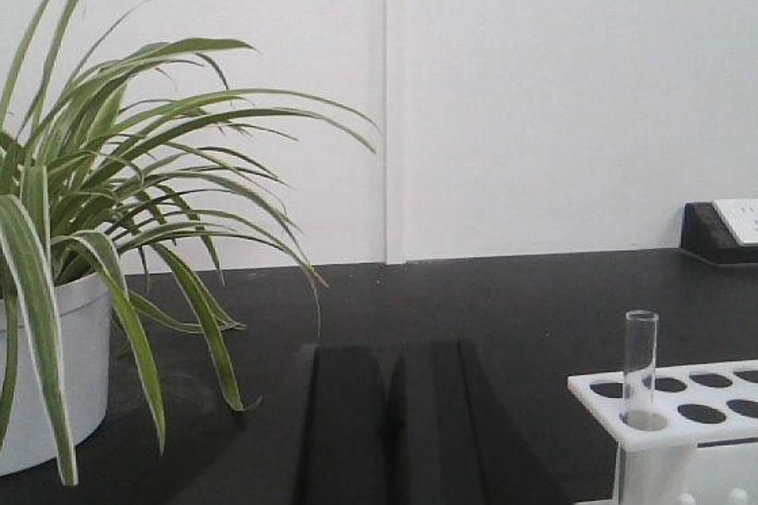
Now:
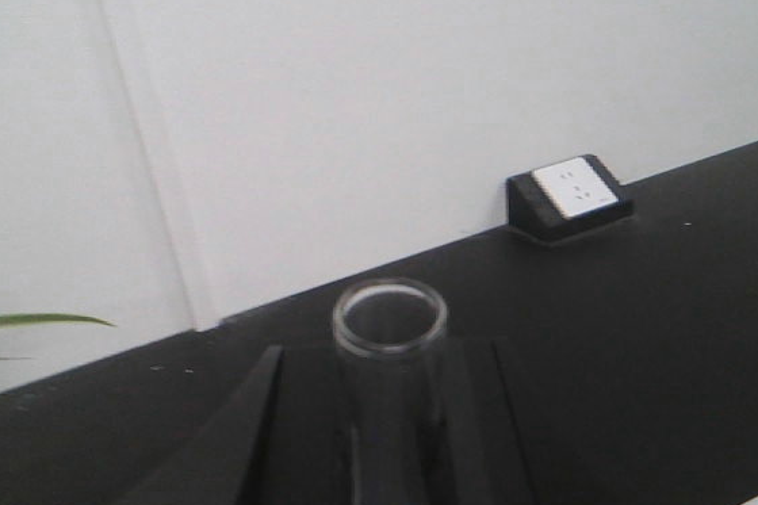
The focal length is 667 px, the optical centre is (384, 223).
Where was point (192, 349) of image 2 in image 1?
[382, 271]
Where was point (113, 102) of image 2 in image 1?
[371, 59]
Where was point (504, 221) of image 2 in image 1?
[675, 243]
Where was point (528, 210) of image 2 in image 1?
[703, 232]
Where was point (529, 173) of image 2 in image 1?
[710, 202]
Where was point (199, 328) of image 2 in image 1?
[388, 262]
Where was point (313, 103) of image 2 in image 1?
[522, 94]
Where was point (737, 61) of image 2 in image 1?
out of view
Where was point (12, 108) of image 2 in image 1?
[303, 49]
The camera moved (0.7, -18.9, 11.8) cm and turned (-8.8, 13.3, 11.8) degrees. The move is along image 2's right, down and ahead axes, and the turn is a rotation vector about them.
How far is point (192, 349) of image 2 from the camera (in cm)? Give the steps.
In image 1: (382, 271)
Lens distortion: small
With the camera's turn undone = (382, 271) rotated by (8.8, -13.3, -11.8) degrees = (225, 184)
Parallax in y = 184 − 349 = -165 px
Pixels from centre = 184 − 223 = -39 px
Depth = (focal length × move down − pixels from centre × move ahead) / parallax = (667 × (-18.9) − (-39) × 11.8) / (-165) = (-12606.3 − (-460.2)) / (-165) = -12146.1 / (-165) = 73.6 cm
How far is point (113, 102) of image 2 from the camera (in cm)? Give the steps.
In image 1: (371, 59)
Lens distortion: small
With the camera's turn undone = (371, 59) rotated by (8.8, -13.3, -11.8) degrees = (160, -40)
Parallax in y = -40 − 102 = -142 px
Pixels from centre = -40 − 223 = -263 px
Depth = (focal length × move down − pixels from centre × move ahead) / parallax = (667 × (-18.9) − (-263) × 11.8) / (-142) = (-12606.3 − (-3103.4)) / (-142) = -9502.9 / (-142) = 66.9 cm
